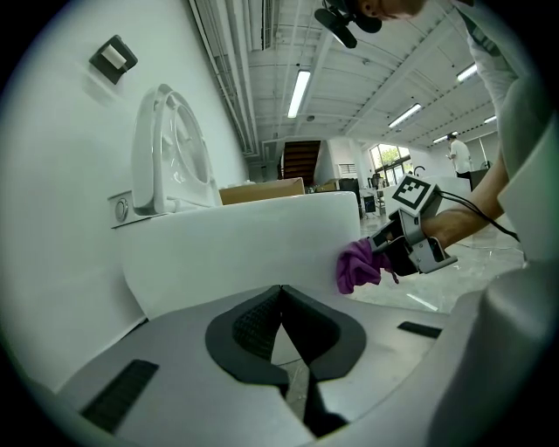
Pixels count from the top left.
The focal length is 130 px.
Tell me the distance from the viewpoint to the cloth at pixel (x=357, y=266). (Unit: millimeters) 222 millimeters
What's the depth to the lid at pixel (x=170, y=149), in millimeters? 245 millimeters
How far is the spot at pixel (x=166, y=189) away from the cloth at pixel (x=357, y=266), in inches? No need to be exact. 16 inches
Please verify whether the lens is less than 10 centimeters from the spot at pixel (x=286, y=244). no
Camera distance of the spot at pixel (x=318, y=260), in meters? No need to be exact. 0.24 meters
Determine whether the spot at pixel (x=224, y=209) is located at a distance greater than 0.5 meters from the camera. no
